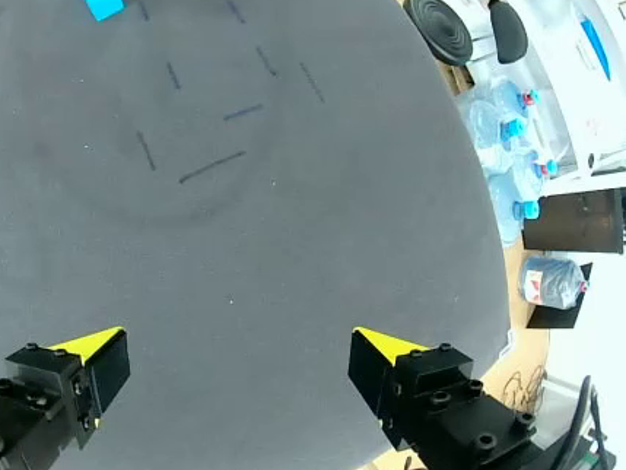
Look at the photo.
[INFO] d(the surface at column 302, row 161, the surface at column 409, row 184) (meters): 0.112
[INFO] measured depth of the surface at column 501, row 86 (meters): 0.924
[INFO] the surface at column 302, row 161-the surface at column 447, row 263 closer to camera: surface at column 302, row 161
